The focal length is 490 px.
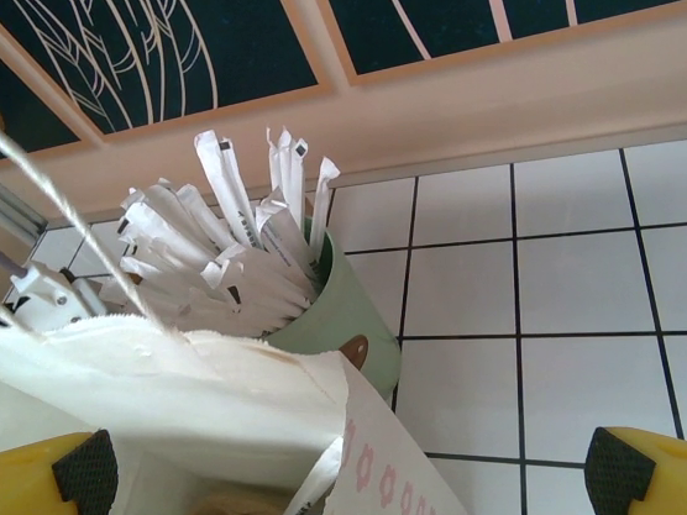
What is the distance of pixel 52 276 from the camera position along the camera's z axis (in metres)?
0.345

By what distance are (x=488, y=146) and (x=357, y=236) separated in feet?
0.573

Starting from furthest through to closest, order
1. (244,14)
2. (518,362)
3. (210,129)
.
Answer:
(210,129) → (244,14) → (518,362)

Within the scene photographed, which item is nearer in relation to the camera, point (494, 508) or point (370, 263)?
point (494, 508)

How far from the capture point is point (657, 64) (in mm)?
441

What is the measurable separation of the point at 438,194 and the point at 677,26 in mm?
243

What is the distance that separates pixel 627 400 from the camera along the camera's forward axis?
34.4 cm

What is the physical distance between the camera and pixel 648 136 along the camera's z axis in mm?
471

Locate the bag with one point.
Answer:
(277, 389)

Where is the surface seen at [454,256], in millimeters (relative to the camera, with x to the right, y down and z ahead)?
(105, -1, 468)

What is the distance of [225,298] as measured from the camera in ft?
0.788

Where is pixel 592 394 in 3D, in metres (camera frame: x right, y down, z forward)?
(0.183, 0.101, 0.354)

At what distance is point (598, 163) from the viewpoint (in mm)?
474

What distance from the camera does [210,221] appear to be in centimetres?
33.1

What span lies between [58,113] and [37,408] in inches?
19.60

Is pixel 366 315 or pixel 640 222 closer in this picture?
pixel 366 315

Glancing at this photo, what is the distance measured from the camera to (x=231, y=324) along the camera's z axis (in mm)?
255

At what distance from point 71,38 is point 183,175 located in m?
0.205
